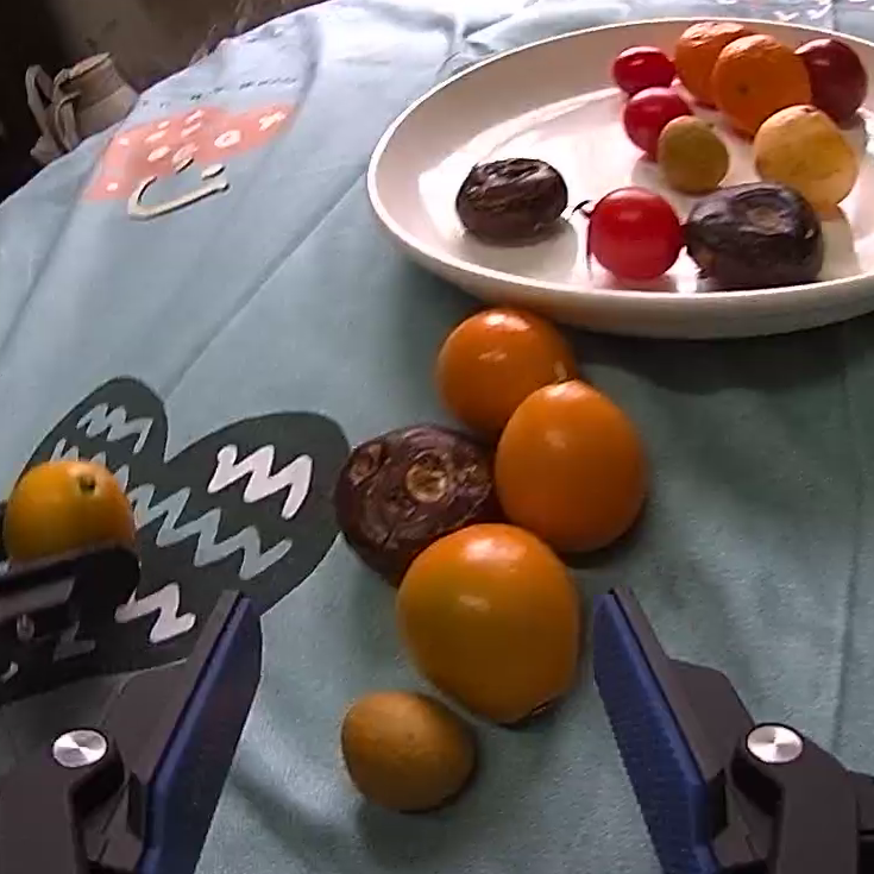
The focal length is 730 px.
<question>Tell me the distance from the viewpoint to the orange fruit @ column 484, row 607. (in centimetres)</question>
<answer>roughly 13.8 centimetres</answer>
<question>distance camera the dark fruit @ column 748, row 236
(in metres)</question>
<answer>roughly 0.196 metres</answer>
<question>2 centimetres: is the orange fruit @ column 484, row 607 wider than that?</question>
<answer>yes</answer>
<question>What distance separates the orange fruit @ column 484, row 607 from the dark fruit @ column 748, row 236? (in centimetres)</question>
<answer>roughly 13.5 centimetres</answer>
